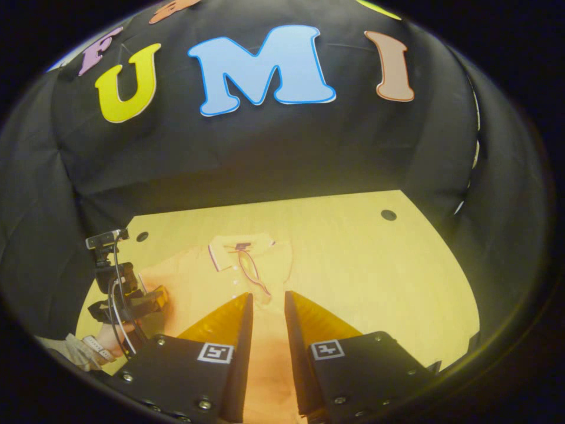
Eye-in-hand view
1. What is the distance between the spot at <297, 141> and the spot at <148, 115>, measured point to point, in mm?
458 millimetres
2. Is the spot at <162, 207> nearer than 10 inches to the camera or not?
no
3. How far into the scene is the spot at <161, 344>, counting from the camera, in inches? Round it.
2 inches
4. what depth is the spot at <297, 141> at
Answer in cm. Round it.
51 centimetres
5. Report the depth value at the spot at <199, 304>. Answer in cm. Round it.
33 centimetres
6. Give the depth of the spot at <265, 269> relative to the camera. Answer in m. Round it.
0.41 metres
